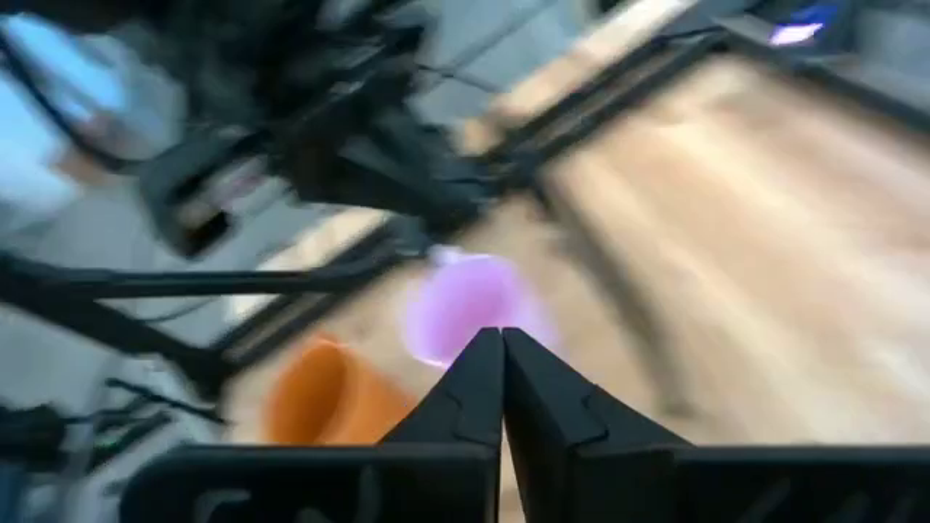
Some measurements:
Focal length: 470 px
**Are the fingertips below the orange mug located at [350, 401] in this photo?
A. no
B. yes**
A

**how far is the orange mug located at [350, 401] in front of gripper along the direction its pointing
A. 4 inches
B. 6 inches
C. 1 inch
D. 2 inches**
B

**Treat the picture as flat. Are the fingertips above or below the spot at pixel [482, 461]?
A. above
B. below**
A

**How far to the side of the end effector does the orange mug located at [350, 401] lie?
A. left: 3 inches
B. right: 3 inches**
A

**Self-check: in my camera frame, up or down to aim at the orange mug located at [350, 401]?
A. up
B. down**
B

